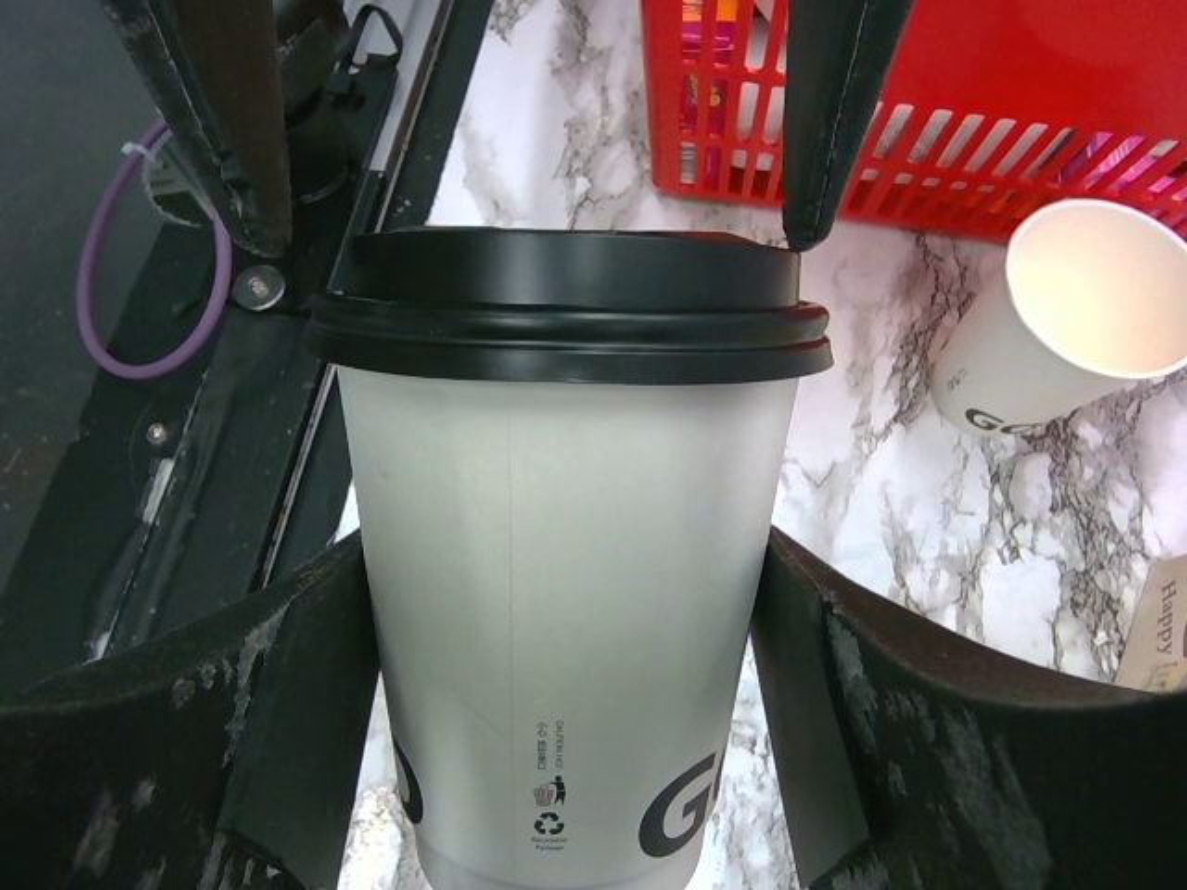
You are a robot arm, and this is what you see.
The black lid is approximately 0.7 in in width.
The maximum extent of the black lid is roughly 2.9 in.
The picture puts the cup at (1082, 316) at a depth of 14.3 in.
